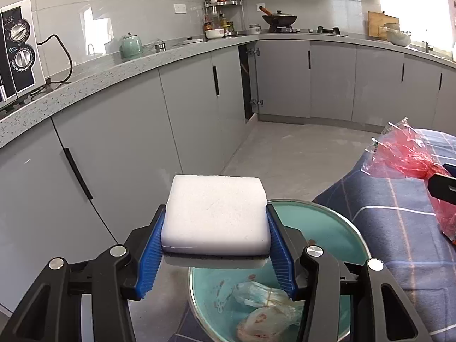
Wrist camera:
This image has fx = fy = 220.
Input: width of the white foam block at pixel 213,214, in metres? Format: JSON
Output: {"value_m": 0.052}
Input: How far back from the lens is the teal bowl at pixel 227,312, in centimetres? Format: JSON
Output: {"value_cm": 32.4}
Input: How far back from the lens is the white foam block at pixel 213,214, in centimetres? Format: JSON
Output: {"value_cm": 10.9}
